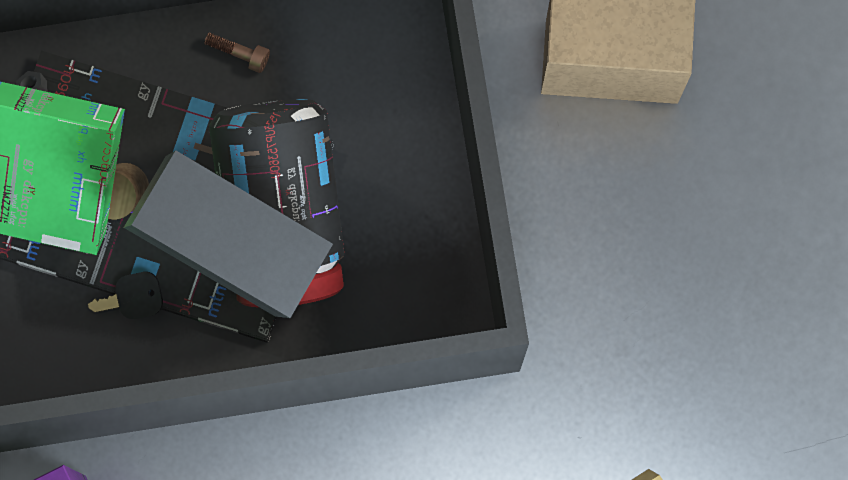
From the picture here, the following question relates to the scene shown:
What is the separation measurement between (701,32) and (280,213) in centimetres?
31.2

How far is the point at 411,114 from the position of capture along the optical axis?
4.272 ft

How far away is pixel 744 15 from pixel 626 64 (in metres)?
0.117

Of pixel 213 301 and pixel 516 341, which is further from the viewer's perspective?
pixel 213 301

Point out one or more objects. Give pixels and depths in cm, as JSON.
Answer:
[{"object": "bolt", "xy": [240, 51], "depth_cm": 129.8}, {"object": "block", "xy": [228, 235], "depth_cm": 114.6}]

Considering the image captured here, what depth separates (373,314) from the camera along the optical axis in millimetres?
1280

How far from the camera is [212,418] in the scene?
1268mm

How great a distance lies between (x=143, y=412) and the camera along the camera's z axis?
3.907 feet

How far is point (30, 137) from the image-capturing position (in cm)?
120.2

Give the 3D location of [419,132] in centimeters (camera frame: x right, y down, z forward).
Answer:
(-0.3, -6.4, 130.0)

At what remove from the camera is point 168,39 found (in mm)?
1311

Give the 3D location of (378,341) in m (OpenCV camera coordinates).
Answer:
(-0.027, 0.059, 1.277)

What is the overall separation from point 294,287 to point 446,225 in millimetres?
163

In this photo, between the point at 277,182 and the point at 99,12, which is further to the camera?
the point at 99,12

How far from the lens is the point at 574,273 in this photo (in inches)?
50.68

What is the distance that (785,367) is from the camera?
4.189 ft

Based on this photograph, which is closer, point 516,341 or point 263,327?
point 516,341

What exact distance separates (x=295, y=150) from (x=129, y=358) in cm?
17.4
